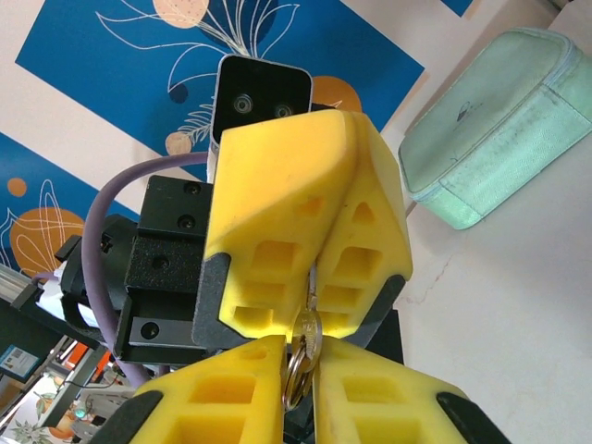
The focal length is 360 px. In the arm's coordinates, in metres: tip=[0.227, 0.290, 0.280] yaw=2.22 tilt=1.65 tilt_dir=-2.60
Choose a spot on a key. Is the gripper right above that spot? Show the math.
Key: pixel (309, 333)
Where the gripper would land: (299, 351)
Gap right in the image ≈ 0.012 m
Gap up in the image ≈ -0.010 m (measured parallel to the ground, though from here the point appears above the landing spot)
Image right, in the arm's axes = (cos(yaw), sin(yaw)) = (cos(2.22), sin(2.22)) = (-0.605, 0.797)
Image up, in the arm's axes = (-sin(yaw), cos(yaw)) = (-0.797, -0.605)
Move = gap right * image right + gap up * image up = 0.012 * (-0.605, 0.797) + (-0.010) * (-0.797, -0.605) = (0.001, 0.016) m
New position = tip + move = (0.227, 0.290) + (0.001, 0.016) = (0.228, 0.306) m
Distance to move = sqrt(0.001^2 + 0.016^2) = 0.016 m
Lined up (within 0.02 m)? 0.016 < 0.02, so yes
